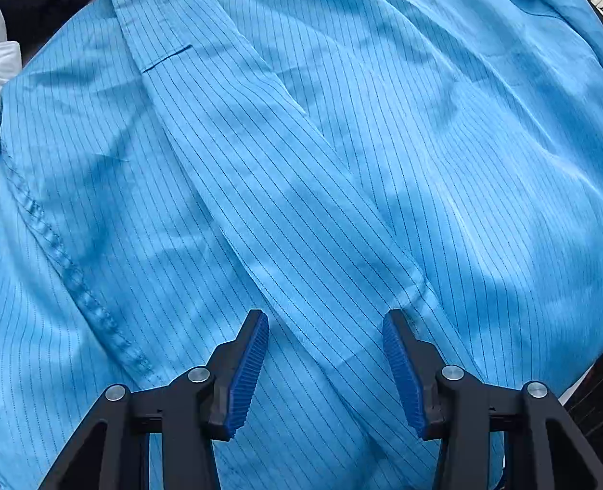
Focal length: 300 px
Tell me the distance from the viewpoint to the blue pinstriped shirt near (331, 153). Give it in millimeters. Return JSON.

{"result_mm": 129}

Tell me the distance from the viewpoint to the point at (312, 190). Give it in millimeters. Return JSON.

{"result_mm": 125}

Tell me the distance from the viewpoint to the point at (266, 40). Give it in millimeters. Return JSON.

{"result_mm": 157}

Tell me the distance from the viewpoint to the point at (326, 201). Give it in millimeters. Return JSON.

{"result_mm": 124}

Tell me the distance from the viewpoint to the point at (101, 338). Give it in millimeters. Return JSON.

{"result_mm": 116}

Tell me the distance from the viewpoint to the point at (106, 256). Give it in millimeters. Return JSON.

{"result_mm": 129}

